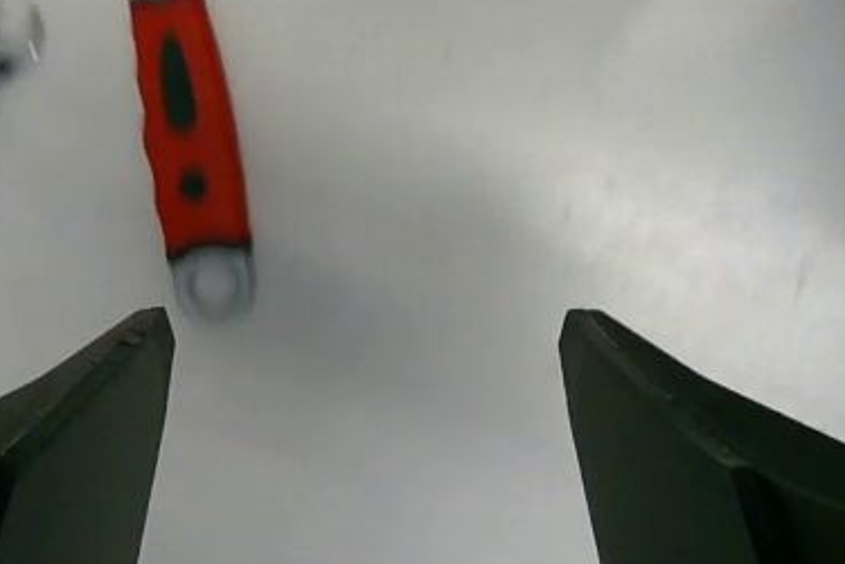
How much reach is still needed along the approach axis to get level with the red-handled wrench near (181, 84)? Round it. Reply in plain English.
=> Approximately 0.17 m.
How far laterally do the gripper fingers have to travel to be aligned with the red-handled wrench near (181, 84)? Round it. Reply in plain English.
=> 0.07 m left.
